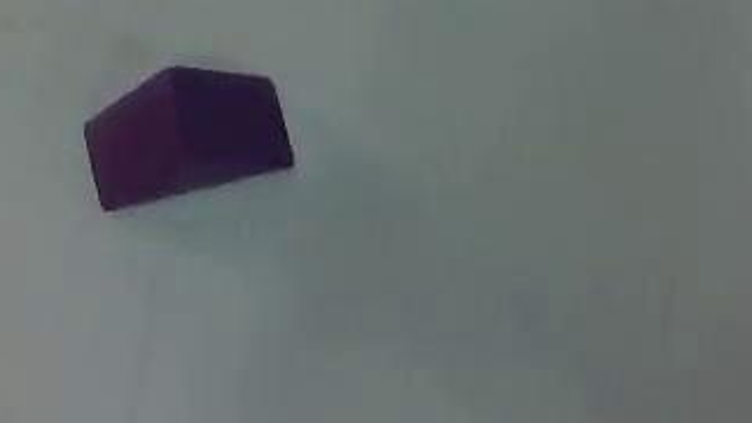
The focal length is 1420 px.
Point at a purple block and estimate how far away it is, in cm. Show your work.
Position in the image: (192, 127)
Opposite edges: (90, 151), (278, 106)
Apparent span = sqrt((278 - 90)^2 + (151 - 106)^2) = 193 px
Physical span: about 5.7 cm
Distance from the camera = focal length * physical span / apparent span = 1420 * 5.7 / 193 = 41.9 cm
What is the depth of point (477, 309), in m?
0.415
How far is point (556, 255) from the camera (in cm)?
42.1
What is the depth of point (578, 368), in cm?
41.1
